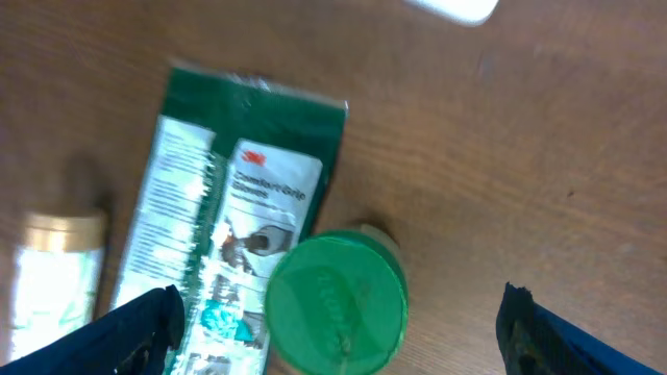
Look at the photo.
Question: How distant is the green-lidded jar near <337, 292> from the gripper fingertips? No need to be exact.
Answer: 6 centimeters from the fingertips.

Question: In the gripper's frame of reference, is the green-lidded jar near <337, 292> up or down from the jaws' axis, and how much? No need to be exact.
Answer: You'd move 3 centimeters down.

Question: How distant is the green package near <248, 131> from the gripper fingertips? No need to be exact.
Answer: 18 centimeters from the fingertips.

